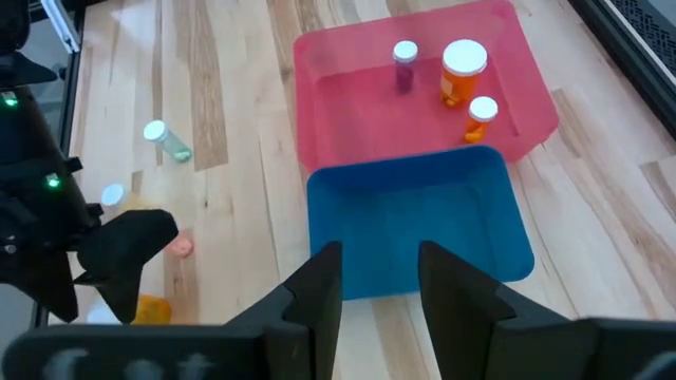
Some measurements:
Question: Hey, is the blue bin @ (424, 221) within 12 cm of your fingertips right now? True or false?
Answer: False

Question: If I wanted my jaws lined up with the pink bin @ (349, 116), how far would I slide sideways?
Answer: The side offset from the fingertips to the pink bin @ (349, 116) works out to 0.4 cm left.

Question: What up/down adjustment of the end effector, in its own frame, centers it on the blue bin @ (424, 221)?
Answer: The gripper's vertical error to the blue bin @ (424, 221), expressed in its own frame, is 10.0 cm down.

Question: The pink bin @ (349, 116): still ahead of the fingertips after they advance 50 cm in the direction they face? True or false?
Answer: False

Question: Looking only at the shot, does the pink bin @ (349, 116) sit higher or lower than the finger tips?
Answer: In the shot, the pink bin @ (349, 116) appears higher than the finger tips.

